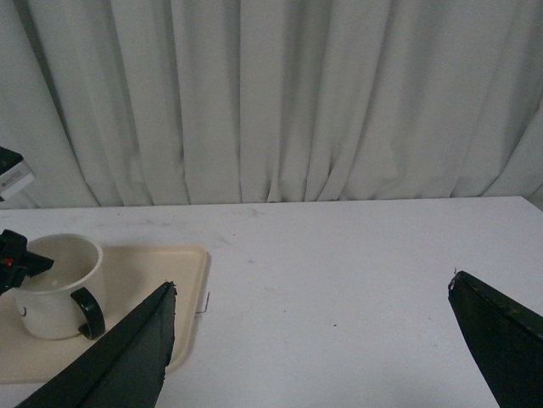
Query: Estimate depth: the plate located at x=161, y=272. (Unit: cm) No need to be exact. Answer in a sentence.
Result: The camera is separated from the plate located at x=161, y=272 by 50 centimeters.
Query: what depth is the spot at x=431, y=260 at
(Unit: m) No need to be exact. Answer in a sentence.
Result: The spot at x=431, y=260 has a depth from the camera of 0.52 meters.
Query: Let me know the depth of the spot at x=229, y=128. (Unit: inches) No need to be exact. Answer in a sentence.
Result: The spot at x=229, y=128 appears at a camera distance of 22 inches.
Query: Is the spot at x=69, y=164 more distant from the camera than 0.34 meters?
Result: Yes.
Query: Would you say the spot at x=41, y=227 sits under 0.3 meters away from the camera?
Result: No.
